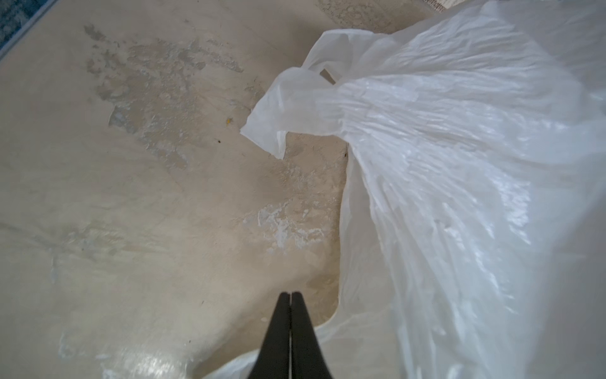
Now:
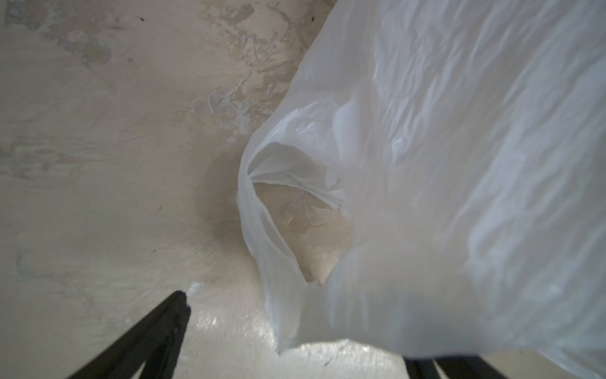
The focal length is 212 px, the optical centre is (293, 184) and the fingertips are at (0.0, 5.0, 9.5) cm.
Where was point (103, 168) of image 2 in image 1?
[161, 260]
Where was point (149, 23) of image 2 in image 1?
[224, 145]
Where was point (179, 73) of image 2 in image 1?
[239, 189]
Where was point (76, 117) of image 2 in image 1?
[148, 212]
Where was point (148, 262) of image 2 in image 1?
[182, 351]
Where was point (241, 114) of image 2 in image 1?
[281, 230]
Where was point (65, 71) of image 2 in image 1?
[149, 171]
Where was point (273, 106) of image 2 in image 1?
[306, 227]
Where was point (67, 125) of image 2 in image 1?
[140, 217]
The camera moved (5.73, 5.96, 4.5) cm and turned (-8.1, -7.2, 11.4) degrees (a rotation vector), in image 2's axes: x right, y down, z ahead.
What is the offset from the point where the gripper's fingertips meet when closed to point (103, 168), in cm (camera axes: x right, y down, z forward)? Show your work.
In image 1: (161, 260)
Lens distortion: small
Without the rotation = (161, 260) rotated by (8.1, 7.2, -11.4) degrees = (213, 244)
Parallax in x = 213 - 103 = 110 px
Pixels from centre = 213 - 293 = -80 px
Depth = (focal length * move right - pixels from centre * move ahead) / parallax = (212 * 5.73 - (-80) * 4.5) / 110 = (1214.76 - (-360)) / 110 = 1574.76 / 110 = 14.3 cm
Right of the camera = (x - centre x) * depth / focal length = (103 - 293) * 14.3 / 212 = -12.8 cm
Down from the camera = (y - centre y) * depth / focal length = (168 - 184) * 14.3 / 212 = -1.1 cm
Offset = (right, down, depth) - fingertips = (-12.8, -1.1, 14.3) - (0.0, 5.0, 9.5) = (-12.8, -6.1, 4.8) cm
If I closed now, would that point be between the fingertips? no
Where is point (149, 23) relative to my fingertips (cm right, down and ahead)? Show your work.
In image 1: (224, 145)
Lens distortion: small
Without the rotation = (224, 145) rotated by (8.1, 7.2, -11.4) degrees = (241, 127)
Parallax in y = 127 - 23 = 104 px
Pixels from centre = 127 - 184 = -57 px
Depth = (focal length * move down - pixels from centre * move ahead) / parallax = (212 * 5.96 - (-57) * 4.5) / 104 = (1263.52 - (-256.5)) / 104 = 1520.02 / 104 = 14.6 cm
Right of the camera ~ -9.9 cm
Down from the camera ~ -10.4 cm
Offset = (right, down, depth) - fingertips = (-9.9, -10.4, 14.6) - (0.0, 5.0, 9.5) = (-9.9, -15.4, 5.1) cm
If I closed now, would that point be between the fingertips? no
